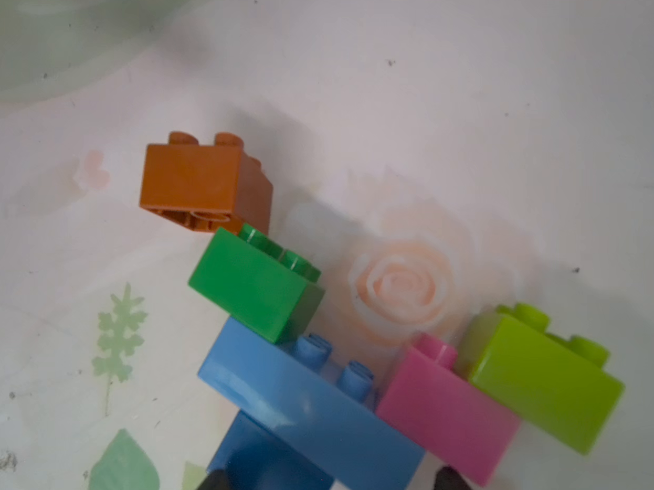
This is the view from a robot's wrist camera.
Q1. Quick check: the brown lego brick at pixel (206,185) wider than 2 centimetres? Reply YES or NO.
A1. YES

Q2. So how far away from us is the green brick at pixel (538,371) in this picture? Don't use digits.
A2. nine centimetres

